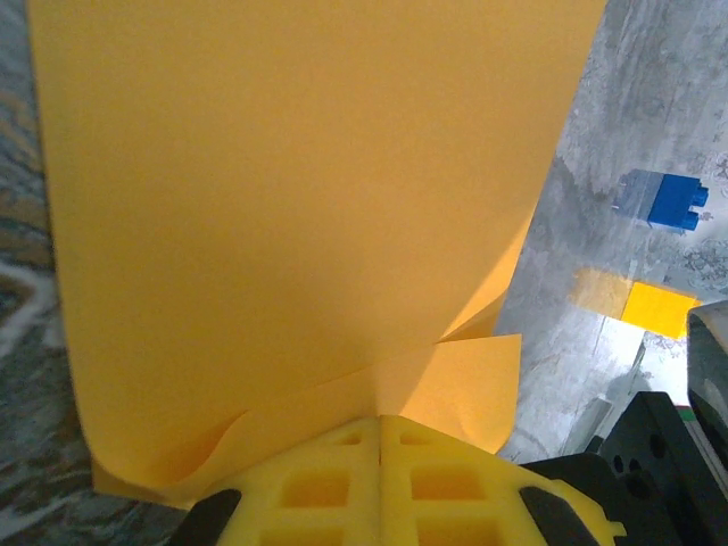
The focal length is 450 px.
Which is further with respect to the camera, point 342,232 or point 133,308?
point 342,232

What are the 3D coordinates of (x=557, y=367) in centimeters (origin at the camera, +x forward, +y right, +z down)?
(21.9, 9.3, 4.6)

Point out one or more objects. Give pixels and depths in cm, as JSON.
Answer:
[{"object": "blue brick", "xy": [660, 199], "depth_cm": 28.3}]

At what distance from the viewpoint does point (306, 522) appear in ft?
0.190

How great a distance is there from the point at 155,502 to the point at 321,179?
49 mm

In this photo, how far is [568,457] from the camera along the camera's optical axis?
128 millimetres

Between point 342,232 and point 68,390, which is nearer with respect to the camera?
point 68,390

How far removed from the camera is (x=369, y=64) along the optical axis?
2.45 inches

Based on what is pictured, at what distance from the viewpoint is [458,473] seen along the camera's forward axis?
0.229 feet

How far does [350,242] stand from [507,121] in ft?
0.169

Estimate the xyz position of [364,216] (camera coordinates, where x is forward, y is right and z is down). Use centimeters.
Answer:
(7.2, -0.1, -0.9)

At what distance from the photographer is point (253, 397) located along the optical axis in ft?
0.216

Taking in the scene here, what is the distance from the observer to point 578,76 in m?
0.122

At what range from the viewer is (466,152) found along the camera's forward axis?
89 mm

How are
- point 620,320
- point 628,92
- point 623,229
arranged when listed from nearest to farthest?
point 628,92, point 623,229, point 620,320

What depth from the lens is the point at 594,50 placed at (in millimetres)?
126

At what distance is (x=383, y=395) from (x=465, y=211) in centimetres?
4.3
